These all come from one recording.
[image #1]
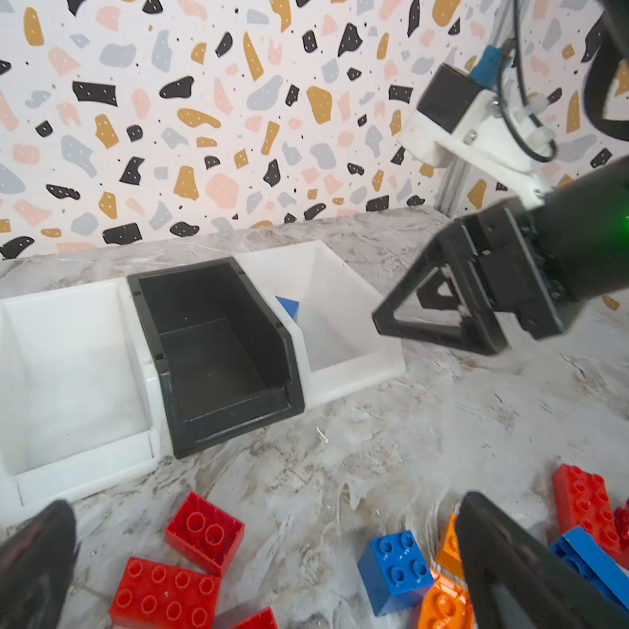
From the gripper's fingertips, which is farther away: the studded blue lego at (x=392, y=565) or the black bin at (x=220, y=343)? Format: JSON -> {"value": "black bin"}
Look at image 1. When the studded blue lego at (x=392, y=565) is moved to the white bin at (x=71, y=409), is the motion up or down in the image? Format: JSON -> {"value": "up"}
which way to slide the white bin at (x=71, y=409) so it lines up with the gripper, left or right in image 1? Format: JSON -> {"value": "right"}
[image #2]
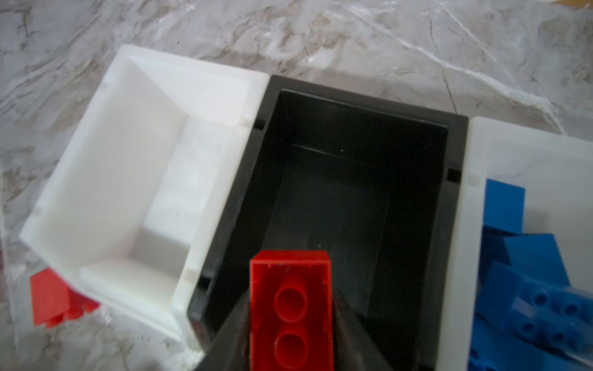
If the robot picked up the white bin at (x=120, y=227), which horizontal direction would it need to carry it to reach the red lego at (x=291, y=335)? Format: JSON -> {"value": "right"}
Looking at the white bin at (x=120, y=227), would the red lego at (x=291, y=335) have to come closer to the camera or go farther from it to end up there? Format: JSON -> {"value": "farther"}
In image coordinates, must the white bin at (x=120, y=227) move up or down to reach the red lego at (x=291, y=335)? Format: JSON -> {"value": "down"}
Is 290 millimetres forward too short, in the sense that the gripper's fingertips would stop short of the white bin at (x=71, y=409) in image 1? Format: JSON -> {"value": false}
